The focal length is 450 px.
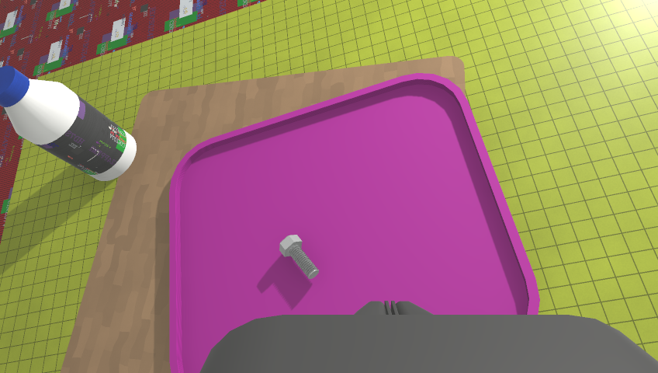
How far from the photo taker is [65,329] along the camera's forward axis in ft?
1.283

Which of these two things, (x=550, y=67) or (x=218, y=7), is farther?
(x=218, y=7)

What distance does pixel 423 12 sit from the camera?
41.8cm

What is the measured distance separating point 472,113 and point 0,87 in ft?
1.188

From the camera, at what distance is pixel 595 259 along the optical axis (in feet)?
0.965

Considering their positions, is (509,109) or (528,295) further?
(509,109)

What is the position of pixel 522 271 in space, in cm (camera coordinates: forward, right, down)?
(29.4, 12.6, 5.5)

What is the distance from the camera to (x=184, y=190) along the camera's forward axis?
0.411 metres

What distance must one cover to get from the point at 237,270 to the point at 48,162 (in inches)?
10.73

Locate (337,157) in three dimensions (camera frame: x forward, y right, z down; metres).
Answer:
(0.378, 0.007, -0.024)

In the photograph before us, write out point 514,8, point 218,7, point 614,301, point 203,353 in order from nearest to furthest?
1. point 614,301
2. point 203,353
3. point 514,8
4. point 218,7

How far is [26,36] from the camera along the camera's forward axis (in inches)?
89.43

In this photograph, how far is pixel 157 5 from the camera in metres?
2.064

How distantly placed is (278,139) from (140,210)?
14.6cm

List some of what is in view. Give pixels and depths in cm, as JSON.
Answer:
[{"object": "bolt", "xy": [298, 255], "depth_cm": 33.9}, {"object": "bottle", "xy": [65, 125], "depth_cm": 37.8}, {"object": "tray", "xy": [354, 211], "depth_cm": 35.4}]

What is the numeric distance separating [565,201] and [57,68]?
2335 mm

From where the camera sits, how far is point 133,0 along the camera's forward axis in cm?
213.1

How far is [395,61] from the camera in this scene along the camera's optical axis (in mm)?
405
